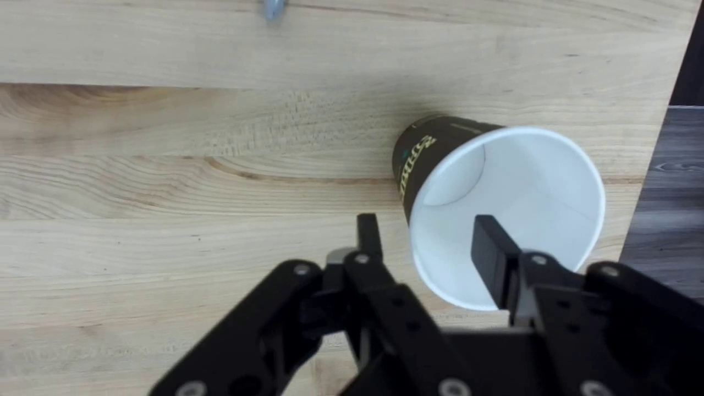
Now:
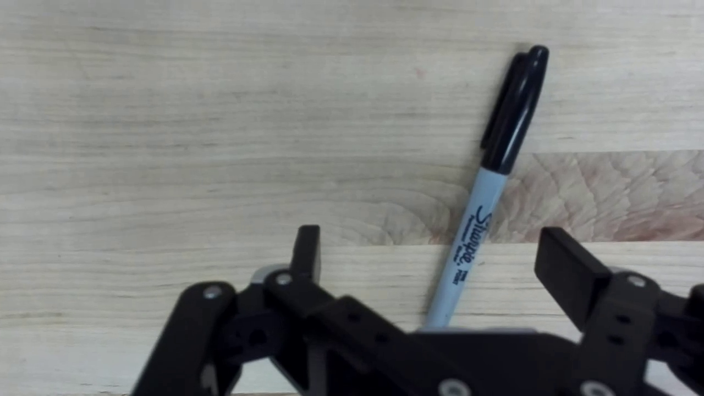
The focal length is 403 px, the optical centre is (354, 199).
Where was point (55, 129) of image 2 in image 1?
out of view
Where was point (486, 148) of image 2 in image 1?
out of view
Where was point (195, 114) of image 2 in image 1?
out of view
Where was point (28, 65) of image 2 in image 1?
out of view
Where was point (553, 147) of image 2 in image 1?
out of view
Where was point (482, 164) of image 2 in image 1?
out of view
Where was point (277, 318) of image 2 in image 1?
on the gripper
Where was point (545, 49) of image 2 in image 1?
out of view
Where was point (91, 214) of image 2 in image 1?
out of view
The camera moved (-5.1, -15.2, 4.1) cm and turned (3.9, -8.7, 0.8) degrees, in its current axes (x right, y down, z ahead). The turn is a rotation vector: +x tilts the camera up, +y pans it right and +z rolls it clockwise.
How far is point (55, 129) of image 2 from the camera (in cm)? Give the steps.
Match in image 1: out of view, so can't triangulate
Estimated depth ≈ 17.5 cm
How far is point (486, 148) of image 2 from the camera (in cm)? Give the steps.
Match in image 1: out of view, so can't triangulate
Estimated depth ≈ 16.8 cm
